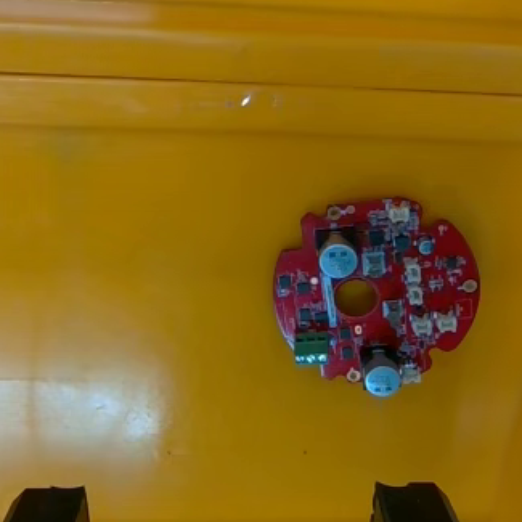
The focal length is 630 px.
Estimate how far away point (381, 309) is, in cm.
28.5
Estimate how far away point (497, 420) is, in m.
0.32
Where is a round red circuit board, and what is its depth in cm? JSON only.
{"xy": [415, 289], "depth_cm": 27.6}
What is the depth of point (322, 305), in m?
0.29
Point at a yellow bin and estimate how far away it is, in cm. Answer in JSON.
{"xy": [106, 32], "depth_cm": 18.6}
